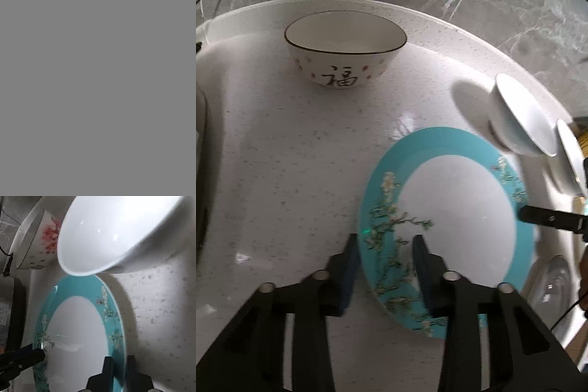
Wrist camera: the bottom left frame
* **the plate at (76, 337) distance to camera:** 19.3 cm
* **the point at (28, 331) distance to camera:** 34.8 cm
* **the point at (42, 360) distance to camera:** 24.0 cm
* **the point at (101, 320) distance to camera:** 16.1 cm
